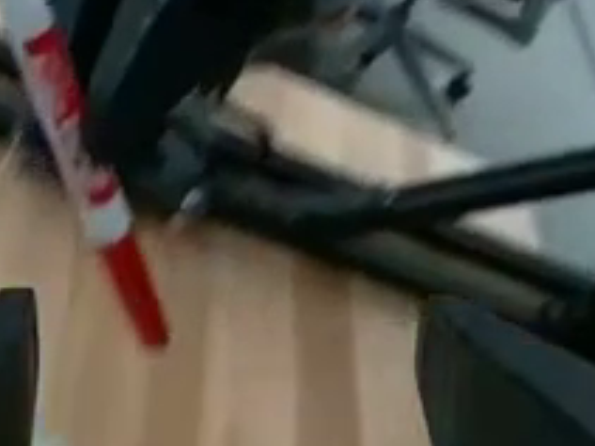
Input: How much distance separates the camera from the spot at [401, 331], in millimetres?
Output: 607 millimetres
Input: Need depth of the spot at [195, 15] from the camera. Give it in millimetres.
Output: 219 millimetres
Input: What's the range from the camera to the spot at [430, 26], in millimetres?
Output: 2594 millimetres
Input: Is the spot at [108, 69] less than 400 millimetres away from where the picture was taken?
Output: Yes
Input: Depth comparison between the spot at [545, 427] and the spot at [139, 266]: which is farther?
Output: The spot at [139, 266]
